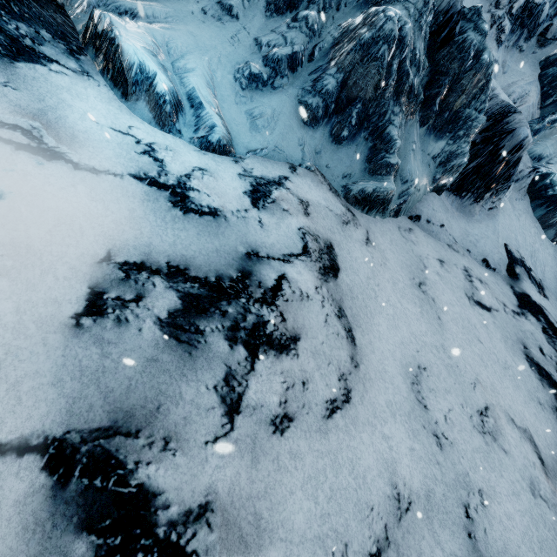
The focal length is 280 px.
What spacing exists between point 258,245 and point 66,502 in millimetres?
3543

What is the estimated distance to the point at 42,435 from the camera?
2.36m

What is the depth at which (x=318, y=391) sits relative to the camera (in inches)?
144

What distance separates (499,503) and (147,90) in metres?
8.88

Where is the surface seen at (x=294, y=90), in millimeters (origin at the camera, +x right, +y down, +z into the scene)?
(390, -4567, 6750)

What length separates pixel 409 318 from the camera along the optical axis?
19.4 feet

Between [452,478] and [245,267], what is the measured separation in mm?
4386

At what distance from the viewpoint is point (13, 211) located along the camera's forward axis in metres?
3.29

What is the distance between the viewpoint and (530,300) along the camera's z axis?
940 centimetres

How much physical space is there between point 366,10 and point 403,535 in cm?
1069

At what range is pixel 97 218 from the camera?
3.74 m

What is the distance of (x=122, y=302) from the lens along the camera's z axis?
319 centimetres

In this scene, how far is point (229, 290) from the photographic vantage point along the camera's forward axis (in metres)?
3.76

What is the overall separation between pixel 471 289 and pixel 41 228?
9.60 meters

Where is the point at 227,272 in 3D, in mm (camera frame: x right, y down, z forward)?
(-727, -81, 3977)

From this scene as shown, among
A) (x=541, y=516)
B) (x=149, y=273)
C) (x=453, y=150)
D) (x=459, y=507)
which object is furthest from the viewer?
(x=453, y=150)

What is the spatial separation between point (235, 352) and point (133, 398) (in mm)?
1123

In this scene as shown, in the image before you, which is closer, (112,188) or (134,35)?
(112,188)

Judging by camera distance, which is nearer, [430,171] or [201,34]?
[201,34]

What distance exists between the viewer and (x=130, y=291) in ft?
10.8

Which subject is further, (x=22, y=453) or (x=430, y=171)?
(x=430, y=171)

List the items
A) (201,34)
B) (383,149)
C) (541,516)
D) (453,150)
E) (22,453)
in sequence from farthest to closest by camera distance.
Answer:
(453,150), (383,149), (201,34), (541,516), (22,453)

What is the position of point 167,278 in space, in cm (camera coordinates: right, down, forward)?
(-142, -1, 357)
